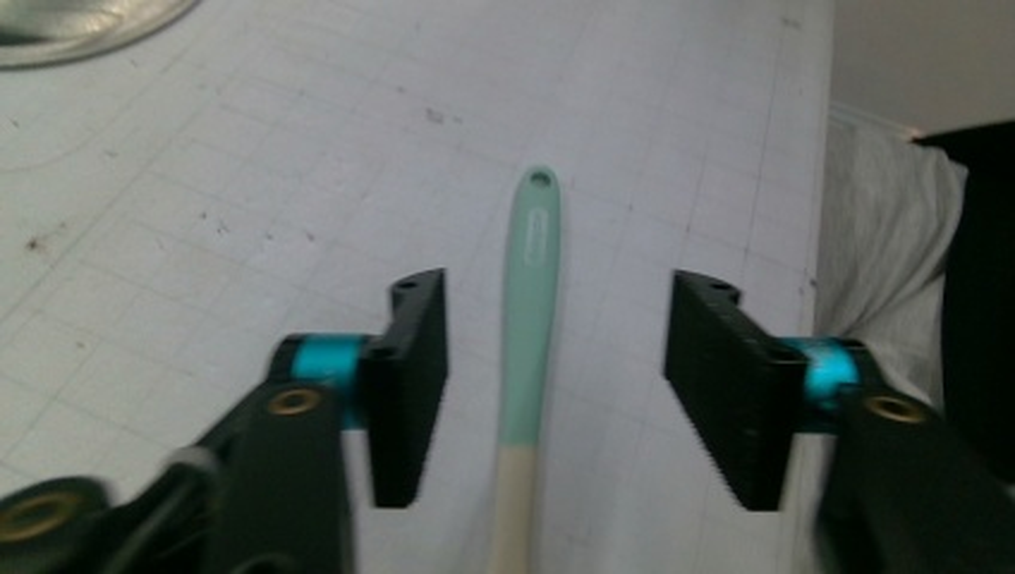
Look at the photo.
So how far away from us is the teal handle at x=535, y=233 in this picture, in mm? 196 millimeters
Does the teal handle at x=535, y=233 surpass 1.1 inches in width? nope
